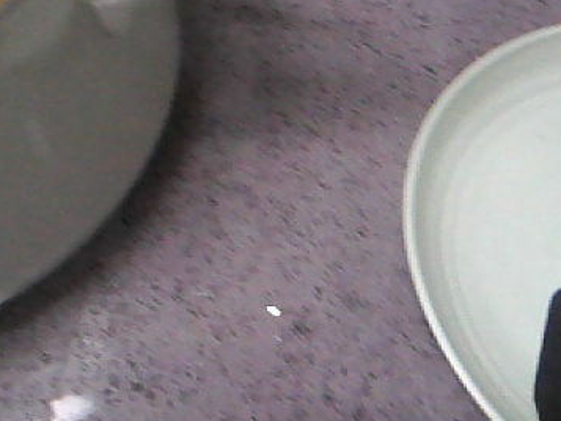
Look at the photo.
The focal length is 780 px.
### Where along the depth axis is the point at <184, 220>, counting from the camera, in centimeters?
I'd say 31.7 cm.

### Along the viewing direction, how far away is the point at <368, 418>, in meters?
The point at <368, 418> sits about 0.279 m away.

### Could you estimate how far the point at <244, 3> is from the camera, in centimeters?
I'd estimate 37.2 cm.

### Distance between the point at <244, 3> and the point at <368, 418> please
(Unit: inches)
About 7.9 in, straight-line.

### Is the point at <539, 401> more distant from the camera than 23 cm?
no

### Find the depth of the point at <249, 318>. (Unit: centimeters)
It's roughly 29.7 cm from the lens.

